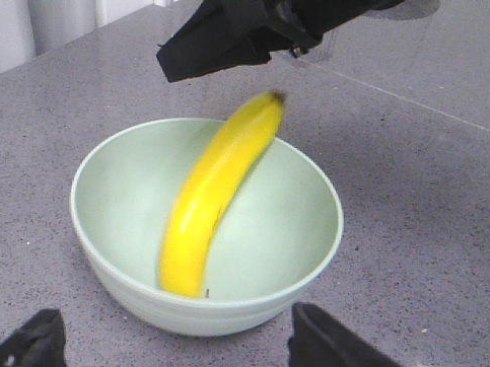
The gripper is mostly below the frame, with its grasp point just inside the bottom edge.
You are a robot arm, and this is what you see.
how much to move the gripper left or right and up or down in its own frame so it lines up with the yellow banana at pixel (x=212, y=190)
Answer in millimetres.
The sideways and vertical offset from the gripper's axis to the yellow banana at pixel (x=212, y=190) is 31 mm to the right and 36 mm down.
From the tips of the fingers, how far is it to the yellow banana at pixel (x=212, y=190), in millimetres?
The separation between the fingertips and the yellow banana at pixel (x=212, y=190) measures 267 mm.
